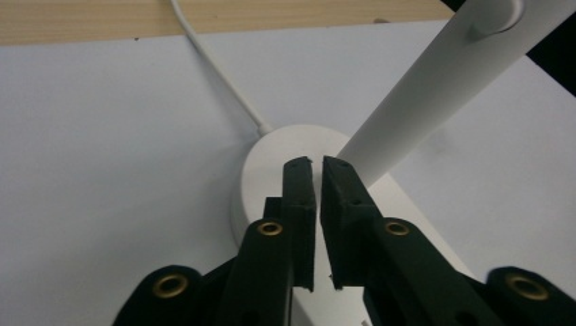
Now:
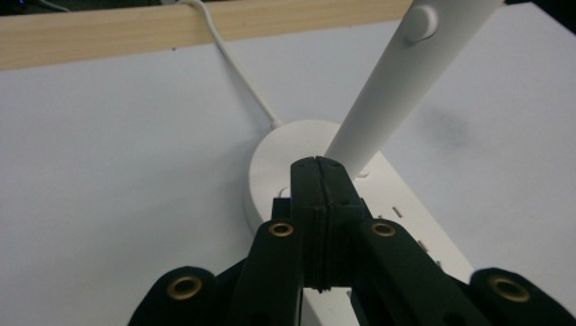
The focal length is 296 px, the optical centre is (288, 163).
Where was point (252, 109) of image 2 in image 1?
[232, 111]
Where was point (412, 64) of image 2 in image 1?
[473, 62]
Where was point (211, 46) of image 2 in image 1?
[180, 39]
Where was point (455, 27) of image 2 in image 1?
[541, 18]
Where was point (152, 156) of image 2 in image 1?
[115, 167]
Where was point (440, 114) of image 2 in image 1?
hidden
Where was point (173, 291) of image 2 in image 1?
on the gripper
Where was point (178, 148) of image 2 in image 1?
[148, 156]
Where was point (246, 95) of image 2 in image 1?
[225, 95]
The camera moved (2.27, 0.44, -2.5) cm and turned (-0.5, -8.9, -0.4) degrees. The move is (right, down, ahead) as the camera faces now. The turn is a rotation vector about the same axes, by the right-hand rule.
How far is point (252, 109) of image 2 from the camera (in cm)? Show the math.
In image 1: (232, 111)
Lens distortion: small
Without the rotation = (232, 111) rotated by (0.5, 8.9, 0.4) degrees = (279, 109)
Shift in x = 279 - 252 = 27 px
Pixels from centre = 279 - 288 = -9 px
Depth = (focal length · move right - pixels from centre · move ahead) / shift = (296 · 2.27 - (-9) · (-2.5)) / 27 = (671.92 - 22.5) / 27 = 649.42 / 27 = 24.1 cm
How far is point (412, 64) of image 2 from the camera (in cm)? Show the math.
In image 1: (473, 62)
Lens distortion: small
Without the rotation = (473, 62) rotated by (0.5, 8.9, 0.4) degrees = (546, 48)
Shift in x = 546 - 412 = 134 px
Pixels from centre = 546 - 288 = 258 px
Depth = (focal length · move right - pixels from centre · move ahead) / shift = (296 · 2.27 - 258 · (-2.5)) / 134 = (671.92 - (-645)) / 134 = 1316.92 / 134 = 9.8 cm
